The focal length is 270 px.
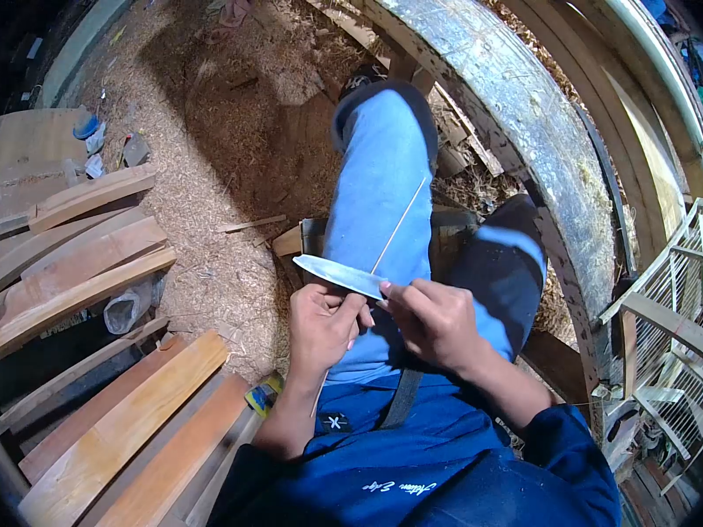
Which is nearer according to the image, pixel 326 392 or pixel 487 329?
pixel 326 392

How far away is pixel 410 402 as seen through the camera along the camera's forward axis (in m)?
0.29

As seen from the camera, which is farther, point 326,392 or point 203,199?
point 203,199

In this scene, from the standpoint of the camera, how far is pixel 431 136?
0.30 meters

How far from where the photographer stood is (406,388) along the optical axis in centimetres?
30.1

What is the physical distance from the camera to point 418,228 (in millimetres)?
314

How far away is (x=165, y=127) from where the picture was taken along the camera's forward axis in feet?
2.72

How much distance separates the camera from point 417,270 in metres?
0.32

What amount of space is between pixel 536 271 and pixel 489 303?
0.14 m

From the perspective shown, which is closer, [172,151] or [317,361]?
[317,361]

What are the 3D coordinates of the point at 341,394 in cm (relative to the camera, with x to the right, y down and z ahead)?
(-1.3, 17.2, 32.7)

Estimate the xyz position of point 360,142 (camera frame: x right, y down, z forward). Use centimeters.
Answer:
(1.0, -14.6, 30.3)

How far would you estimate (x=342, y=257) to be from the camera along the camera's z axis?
315mm

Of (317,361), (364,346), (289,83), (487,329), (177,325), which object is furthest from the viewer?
(177,325)

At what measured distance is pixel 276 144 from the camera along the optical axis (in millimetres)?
817

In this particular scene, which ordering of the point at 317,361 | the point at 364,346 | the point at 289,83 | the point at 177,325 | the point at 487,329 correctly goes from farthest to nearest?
the point at 177,325, the point at 289,83, the point at 487,329, the point at 364,346, the point at 317,361

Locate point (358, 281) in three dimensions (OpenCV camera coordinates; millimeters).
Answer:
(8, 20, 290)

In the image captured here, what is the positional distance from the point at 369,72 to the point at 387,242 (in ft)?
2.06

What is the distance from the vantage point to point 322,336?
0.877 feet

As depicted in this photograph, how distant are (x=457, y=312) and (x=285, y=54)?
1.00m

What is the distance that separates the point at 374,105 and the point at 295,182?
0.59 meters

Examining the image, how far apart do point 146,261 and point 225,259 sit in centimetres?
32.0

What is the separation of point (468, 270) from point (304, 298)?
0.29 meters
